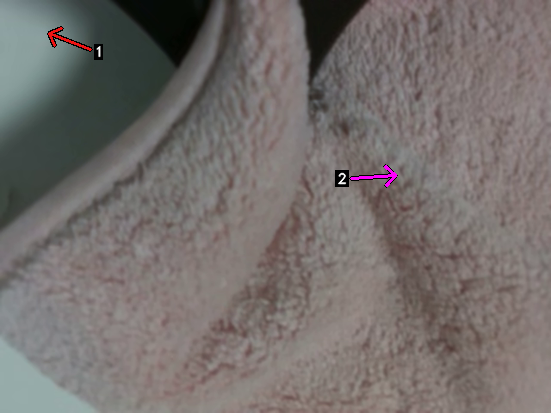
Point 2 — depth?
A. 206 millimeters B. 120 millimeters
B. 120 millimeters
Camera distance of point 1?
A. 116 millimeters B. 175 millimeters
A. 116 millimeters
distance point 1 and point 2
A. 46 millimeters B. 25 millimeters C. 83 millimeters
C. 83 millimeters
